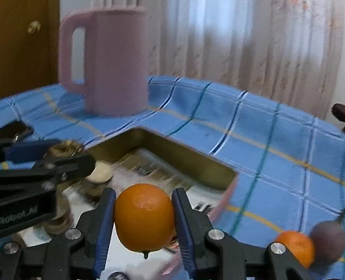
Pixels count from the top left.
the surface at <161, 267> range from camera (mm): 155
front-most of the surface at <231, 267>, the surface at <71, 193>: surface at <231, 267>
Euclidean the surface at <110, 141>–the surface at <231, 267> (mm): 212
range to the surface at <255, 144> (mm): 346
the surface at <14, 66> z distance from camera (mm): 764
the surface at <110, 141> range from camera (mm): 245
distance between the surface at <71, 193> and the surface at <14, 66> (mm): 947
